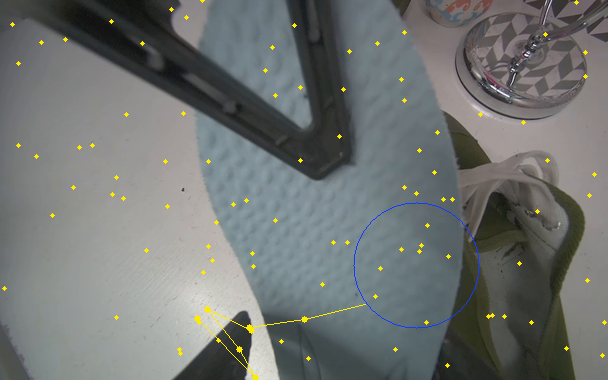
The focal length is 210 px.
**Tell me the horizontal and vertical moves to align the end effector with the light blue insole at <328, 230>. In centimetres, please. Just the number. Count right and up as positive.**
[0.0, 5.1]

